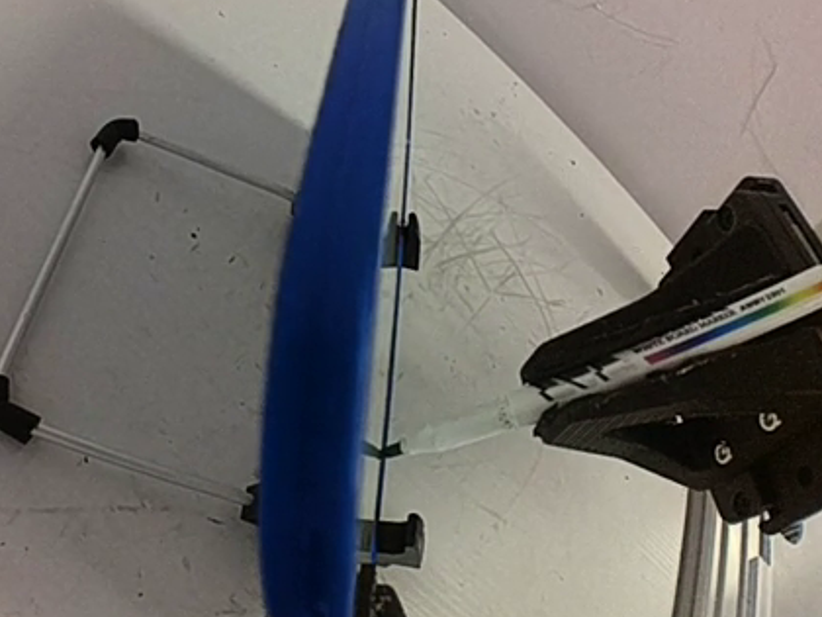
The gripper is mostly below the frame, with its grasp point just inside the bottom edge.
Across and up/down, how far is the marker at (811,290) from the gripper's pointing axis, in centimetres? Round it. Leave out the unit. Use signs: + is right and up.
(+12, +2)

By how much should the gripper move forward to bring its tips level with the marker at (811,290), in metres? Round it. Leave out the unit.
0.06

